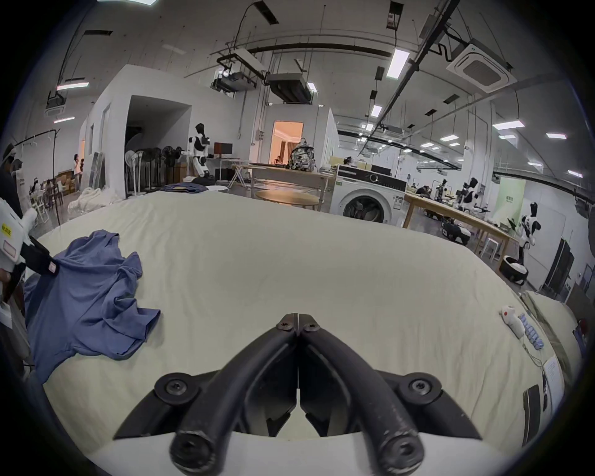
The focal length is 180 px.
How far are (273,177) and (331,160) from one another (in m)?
6.273

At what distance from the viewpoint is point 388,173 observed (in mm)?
6783

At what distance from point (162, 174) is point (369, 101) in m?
8.753

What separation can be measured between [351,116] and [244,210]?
28.759ft

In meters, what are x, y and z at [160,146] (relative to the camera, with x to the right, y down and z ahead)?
(-4.315, -2.898, 3.950)

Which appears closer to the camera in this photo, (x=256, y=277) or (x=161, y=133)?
(x=256, y=277)

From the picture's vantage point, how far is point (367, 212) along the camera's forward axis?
4.811 feet

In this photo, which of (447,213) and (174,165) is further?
(174,165)

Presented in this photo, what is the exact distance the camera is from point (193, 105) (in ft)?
11.261

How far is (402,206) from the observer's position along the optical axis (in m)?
1.330

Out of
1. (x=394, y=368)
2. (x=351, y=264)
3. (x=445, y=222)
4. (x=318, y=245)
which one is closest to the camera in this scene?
(x=394, y=368)

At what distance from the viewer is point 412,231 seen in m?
0.853

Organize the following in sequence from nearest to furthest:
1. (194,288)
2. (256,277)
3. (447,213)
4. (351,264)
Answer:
(194,288), (256,277), (351,264), (447,213)

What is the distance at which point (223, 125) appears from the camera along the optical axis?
4816mm

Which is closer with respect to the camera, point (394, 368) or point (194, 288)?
point (394, 368)

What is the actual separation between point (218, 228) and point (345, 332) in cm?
48.0

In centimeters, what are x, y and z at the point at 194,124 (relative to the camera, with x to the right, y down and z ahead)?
(-290.4, -320.3, 375.8)

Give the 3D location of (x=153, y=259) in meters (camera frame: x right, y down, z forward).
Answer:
(-0.344, 0.052, 0.328)

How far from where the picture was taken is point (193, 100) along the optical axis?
333.7cm

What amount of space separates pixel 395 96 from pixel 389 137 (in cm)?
310.0

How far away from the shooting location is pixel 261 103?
506.5 centimetres

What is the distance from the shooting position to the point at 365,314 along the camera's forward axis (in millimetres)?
294

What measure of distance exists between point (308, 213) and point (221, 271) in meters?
0.584
